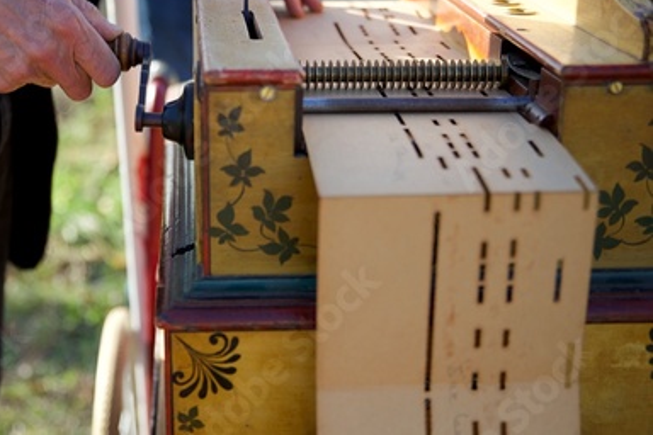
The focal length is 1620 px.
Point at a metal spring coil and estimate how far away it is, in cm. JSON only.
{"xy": [403, 75], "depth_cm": 109.0}
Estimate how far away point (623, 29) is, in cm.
102.0
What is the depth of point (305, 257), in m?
1.02
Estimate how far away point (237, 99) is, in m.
0.98
